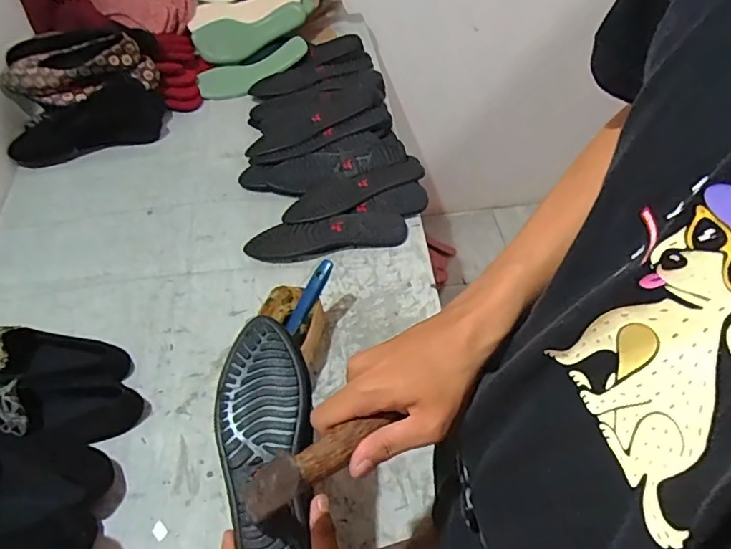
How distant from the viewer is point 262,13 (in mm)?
1094

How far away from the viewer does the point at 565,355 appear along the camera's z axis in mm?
270

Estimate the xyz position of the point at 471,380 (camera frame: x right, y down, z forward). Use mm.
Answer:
(73, 73, 367)

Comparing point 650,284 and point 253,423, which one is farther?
point 253,423

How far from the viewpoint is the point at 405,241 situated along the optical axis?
31.97 inches

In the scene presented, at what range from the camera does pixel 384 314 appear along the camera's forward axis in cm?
74.5

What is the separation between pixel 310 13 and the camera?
1.098m

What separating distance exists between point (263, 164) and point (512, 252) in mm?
592

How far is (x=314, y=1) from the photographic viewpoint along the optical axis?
110.0 centimetres

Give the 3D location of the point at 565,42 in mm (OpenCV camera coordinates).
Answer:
(510, -592, 1359)

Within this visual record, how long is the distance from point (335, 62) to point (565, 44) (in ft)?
2.217

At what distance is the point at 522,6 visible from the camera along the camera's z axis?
126.3cm

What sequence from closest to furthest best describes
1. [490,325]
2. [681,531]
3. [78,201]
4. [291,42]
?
[681,531] < [490,325] < [78,201] < [291,42]

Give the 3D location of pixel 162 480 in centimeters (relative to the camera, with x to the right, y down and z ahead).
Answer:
(-23.4, 23.7, 61.4)

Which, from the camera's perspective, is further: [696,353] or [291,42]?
[291,42]

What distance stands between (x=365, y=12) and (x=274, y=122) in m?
0.431

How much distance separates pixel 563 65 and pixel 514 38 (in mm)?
183

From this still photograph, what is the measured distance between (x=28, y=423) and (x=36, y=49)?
2.155ft

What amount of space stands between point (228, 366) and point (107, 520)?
273 millimetres

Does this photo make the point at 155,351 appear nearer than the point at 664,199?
No

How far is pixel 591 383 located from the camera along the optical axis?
26.4cm

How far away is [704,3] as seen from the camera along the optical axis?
0.205 metres

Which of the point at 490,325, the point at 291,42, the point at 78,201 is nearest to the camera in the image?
the point at 490,325
